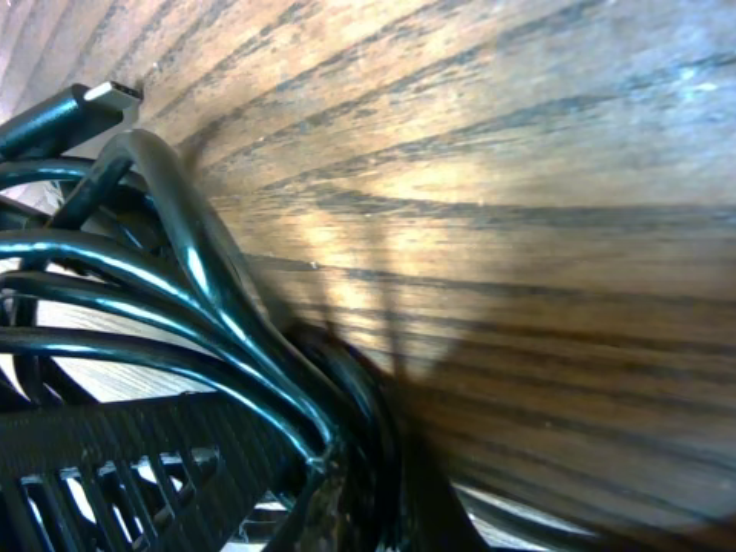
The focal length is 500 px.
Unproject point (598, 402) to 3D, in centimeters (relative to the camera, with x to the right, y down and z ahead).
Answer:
(3.0, 1.7, 6.4)

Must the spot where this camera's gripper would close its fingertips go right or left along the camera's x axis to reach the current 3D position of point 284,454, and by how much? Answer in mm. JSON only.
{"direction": "left", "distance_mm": 21}

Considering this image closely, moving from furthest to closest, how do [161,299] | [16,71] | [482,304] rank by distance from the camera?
[16,71]
[161,299]
[482,304]

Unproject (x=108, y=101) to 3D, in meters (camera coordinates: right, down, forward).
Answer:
(-0.053, -0.035, 0.103)

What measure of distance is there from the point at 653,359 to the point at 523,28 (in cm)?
4.0

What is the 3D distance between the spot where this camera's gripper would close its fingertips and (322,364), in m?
0.02

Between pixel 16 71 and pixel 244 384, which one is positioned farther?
pixel 16 71

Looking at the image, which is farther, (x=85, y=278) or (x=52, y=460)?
(x=85, y=278)

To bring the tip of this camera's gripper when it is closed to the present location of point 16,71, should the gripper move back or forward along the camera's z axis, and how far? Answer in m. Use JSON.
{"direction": "forward", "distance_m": 0.045}

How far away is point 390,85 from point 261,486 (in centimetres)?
7.2

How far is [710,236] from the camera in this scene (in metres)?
0.05

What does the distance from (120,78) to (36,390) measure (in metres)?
0.07

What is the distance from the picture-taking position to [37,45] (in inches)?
4.89

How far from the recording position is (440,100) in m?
0.06

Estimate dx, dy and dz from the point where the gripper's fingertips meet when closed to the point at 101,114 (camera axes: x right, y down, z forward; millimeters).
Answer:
(-60, -68, 10)

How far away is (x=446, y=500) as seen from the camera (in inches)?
2.56

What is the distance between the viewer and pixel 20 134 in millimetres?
105

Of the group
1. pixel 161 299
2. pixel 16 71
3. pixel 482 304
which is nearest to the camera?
pixel 482 304

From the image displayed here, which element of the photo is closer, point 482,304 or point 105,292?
point 482,304

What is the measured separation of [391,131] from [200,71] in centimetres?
4.2

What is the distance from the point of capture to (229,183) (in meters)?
0.10

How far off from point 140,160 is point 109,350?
0.123 feet

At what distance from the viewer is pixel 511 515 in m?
0.09

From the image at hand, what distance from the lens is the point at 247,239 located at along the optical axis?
0.10 m

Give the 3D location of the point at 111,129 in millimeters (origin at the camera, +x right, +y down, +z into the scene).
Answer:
(-55, -32, 110)

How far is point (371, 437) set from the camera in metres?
0.09
